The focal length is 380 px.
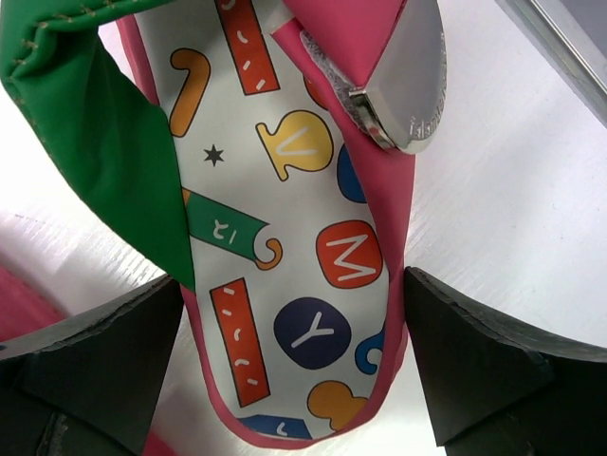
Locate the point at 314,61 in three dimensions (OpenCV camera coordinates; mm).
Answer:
(2, -38, 83)

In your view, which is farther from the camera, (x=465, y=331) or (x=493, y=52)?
(x=493, y=52)

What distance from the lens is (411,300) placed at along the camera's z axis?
0.454 feet

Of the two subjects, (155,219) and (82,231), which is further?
(82,231)

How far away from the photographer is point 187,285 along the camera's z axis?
116 mm

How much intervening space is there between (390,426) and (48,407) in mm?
147

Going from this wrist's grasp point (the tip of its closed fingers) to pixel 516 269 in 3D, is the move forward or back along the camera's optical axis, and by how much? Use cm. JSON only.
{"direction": "forward", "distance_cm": 2.1}

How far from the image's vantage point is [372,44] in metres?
0.080

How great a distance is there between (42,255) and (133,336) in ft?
0.249

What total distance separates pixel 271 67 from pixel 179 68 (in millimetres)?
26

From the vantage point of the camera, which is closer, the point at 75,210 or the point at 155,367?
the point at 155,367

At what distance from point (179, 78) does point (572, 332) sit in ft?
0.656

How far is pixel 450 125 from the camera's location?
0.159 m

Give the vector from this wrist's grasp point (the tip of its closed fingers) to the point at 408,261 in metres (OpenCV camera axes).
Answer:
(0.051, -0.006, 0.016)

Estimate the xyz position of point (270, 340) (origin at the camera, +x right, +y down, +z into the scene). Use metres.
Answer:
(-0.011, 0.036, 0.122)

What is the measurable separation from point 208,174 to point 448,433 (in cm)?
10.1

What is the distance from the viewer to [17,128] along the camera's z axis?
143 mm

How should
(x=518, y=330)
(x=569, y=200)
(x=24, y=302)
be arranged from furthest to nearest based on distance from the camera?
(x=569, y=200)
(x=24, y=302)
(x=518, y=330)

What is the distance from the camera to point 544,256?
6.72 inches

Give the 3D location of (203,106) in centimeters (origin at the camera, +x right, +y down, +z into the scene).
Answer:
(-2.9, -3.5, 10.6)

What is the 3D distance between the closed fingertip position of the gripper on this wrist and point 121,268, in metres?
0.071

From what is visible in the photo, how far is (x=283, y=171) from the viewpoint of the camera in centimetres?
11.0

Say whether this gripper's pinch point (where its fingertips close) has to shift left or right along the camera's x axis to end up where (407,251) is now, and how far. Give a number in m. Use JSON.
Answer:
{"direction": "right", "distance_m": 0.050}

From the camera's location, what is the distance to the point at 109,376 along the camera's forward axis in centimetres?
9.3

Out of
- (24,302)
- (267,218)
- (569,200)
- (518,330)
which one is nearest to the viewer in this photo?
(518,330)

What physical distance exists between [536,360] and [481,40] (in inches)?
5.54

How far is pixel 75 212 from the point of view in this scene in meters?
0.149
